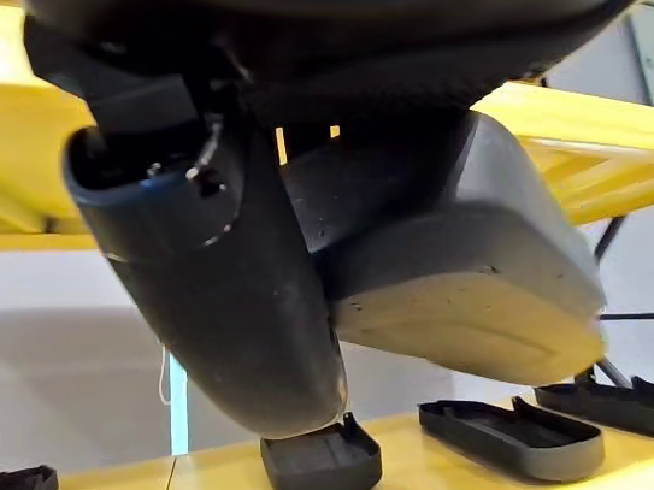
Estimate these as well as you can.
Input: What's the camera's distance to the spot at (428,188)?
Output: 8.0 centimeters
Input: What's the camera's distance to the spot at (305,102)?
Output: 6.6 centimeters
Input: What's the camera's distance to the spot at (301,238)?
Output: 7.2 centimeters
Input: What's the camera's distance to the spot at (292,381)?
Output: 7.3 centimeters
Input: What's the camera's distance to the spot at (241,366)?
Output: 7.0 centimeters
Input: What's the camera's distance to the spot at (272,206)?
Output: 6.5 centimeters
